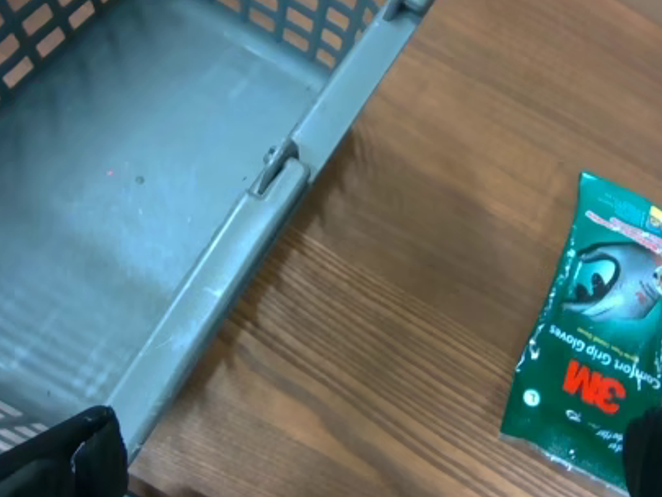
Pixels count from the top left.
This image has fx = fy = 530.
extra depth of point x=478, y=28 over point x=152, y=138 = 5.6 inches.
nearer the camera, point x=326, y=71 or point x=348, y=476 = Point x=348, y=476.
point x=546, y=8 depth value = 24.6 inches.
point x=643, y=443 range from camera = 3.5 inches.
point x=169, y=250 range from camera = 16.7 inches.
